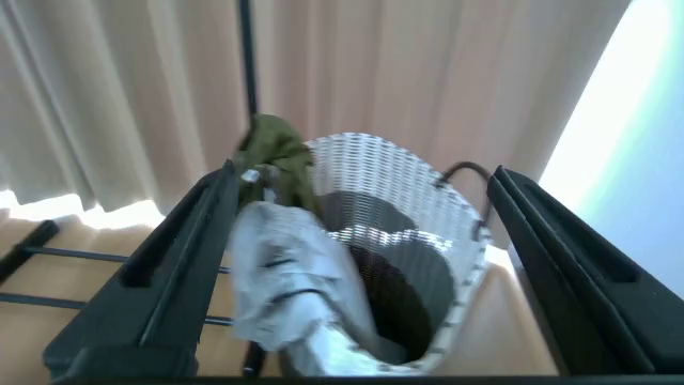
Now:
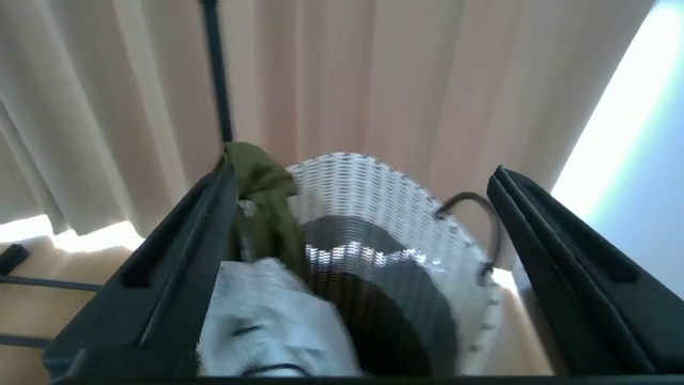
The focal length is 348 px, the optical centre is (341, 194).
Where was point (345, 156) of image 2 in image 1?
[355, 136]
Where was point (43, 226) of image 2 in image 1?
[72, 203]
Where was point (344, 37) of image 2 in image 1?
[355, 30]
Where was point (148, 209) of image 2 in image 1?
[169, 188]
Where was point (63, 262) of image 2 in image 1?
[91, 237]
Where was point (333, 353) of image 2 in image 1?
[350, 284]
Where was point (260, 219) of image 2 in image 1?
[284, 181]
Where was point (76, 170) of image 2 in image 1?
[105, 151]
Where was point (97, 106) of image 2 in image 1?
[128, 91]
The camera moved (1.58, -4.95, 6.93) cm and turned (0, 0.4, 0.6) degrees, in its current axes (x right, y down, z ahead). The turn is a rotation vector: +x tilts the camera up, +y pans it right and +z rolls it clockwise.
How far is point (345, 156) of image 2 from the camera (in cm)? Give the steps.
Match in image 1: (355, 136)
Lens distortion: small
Without the rotation = (355, 136) rotated by (0, -0.4, -0.6) degrees = (352, 136)
Disparity in y = 136 - 156 = -20 px
Pixels from centre = 136 - 194 = -58 px
Depth = (focal length × move down - pixels from centre × move ahead) / disparity = (348 × (-4.95) - (-58) × 6.93) / (-20) = (-1722.6 - (-401.94)) / (-20) = -1320.66 / (-20) = 66.0 cm
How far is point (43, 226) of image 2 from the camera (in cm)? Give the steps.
Match in image 1: (72, 203)
Lens distortion: too large to triangulate
Estimated depth ≈ 94.2 cm
